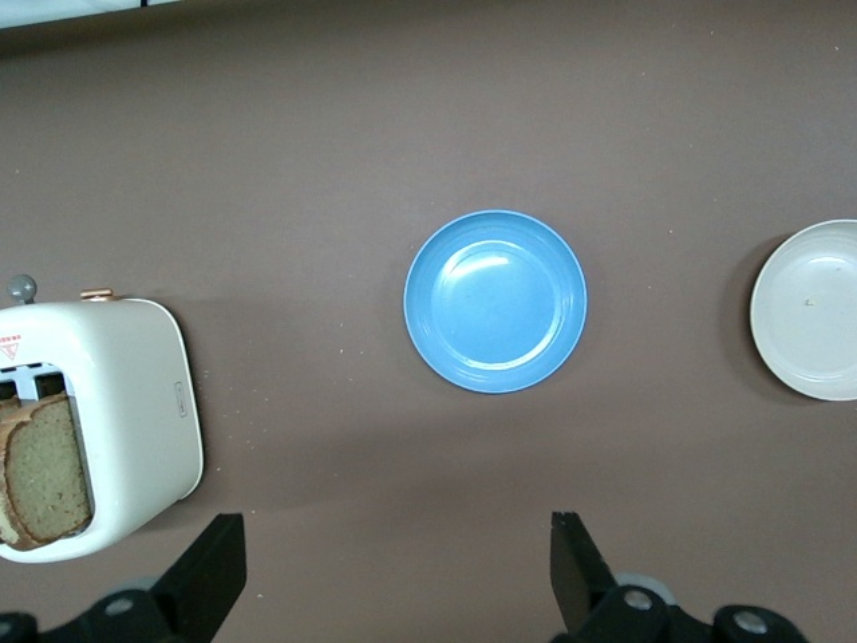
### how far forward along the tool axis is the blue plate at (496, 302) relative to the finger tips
16.6 inches.

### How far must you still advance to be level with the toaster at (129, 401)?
11.9 inches.

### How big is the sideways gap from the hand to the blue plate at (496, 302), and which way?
Right: 3.1 inches.

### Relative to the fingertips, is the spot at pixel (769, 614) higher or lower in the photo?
Lower.

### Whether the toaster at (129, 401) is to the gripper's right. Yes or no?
No.

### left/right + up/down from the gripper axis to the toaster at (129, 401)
Left: 10.5 inches / down: 1.3 inches.

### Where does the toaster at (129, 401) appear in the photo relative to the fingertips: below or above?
Above.

